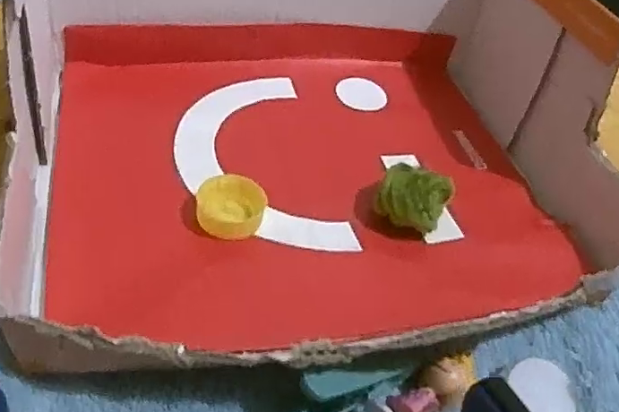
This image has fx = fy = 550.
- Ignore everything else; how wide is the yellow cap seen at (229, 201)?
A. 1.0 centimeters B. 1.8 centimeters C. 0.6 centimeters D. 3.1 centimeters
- D.
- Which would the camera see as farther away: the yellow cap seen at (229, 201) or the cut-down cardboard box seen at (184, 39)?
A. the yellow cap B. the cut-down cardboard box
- B.
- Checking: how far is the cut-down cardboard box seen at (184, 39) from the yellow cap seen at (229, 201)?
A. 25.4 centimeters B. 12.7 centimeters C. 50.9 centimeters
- B.
